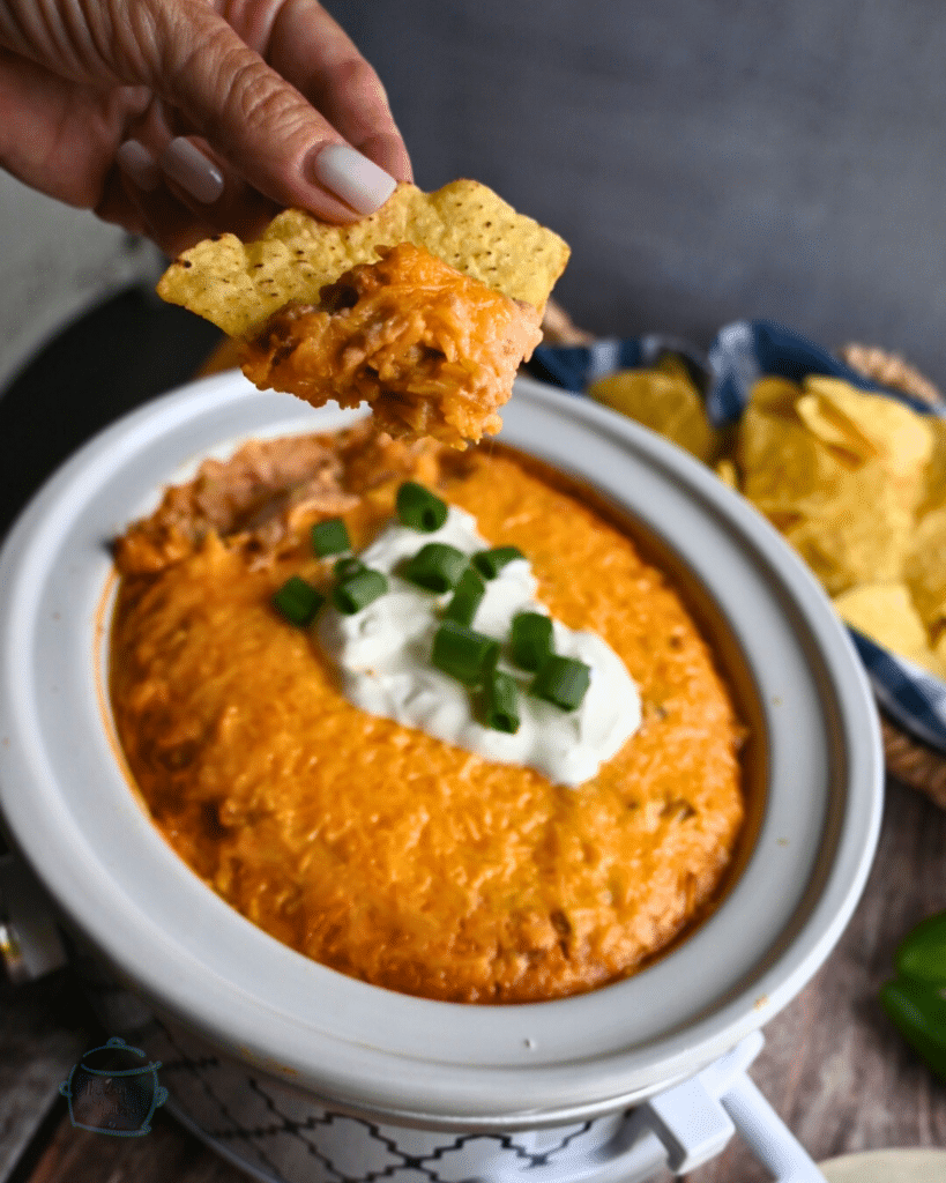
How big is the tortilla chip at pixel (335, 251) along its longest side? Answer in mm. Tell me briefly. That's around 75 mm.
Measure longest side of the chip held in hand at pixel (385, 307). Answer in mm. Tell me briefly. That's around 68 mm.
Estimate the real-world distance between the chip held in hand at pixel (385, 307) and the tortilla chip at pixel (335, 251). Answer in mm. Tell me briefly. Close to 24 mm.
